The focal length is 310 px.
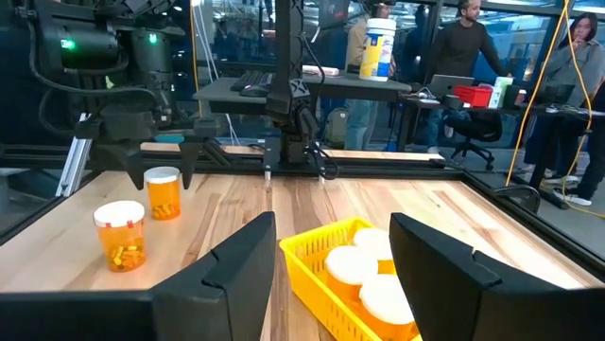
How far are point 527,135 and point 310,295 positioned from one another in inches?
129.48

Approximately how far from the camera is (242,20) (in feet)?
10.056

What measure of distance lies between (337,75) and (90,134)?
3.120 feet

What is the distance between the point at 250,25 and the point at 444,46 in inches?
73.39

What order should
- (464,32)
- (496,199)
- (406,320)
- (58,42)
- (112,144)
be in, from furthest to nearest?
(464,32) > (496,199) > (112,144) > (58,42) > (406,320)

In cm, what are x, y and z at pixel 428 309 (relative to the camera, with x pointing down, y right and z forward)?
(3.6, 3.1, 7.8)

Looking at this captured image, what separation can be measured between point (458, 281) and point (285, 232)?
37.4 cm

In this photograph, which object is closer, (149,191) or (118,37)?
(118,37)

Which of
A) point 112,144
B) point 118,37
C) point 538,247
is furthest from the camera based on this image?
point 538,247

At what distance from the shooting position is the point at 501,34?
3.293 metres

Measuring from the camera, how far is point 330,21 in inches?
47.13

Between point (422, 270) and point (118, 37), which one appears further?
point (118, 37)

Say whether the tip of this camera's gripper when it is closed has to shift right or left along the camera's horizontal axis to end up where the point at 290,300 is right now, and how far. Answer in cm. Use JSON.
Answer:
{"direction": "left", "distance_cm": 2.8}

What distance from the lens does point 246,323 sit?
7.1 centimetres

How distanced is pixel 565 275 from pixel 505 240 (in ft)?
0.261

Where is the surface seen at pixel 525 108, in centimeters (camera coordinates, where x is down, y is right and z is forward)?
(-44.9, 157.5, 220.8)

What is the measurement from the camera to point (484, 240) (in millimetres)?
444

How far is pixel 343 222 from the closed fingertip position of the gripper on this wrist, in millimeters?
252

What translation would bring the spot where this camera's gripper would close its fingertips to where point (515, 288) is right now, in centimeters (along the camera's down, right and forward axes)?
(0.3, 2.8, -5.3)

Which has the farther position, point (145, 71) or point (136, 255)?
point (145, 71)

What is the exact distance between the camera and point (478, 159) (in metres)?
3.036

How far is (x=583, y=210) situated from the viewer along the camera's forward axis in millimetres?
2416

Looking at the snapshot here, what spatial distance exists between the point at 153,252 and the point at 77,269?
7.6cm

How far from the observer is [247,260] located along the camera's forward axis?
7.1 centimetres

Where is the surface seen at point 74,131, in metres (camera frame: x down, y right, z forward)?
(-0.048, -0.290, 0.376)

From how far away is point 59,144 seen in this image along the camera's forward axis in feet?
2.084

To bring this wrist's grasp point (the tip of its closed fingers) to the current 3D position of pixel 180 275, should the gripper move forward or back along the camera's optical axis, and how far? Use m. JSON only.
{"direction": "back", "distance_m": 0.046}
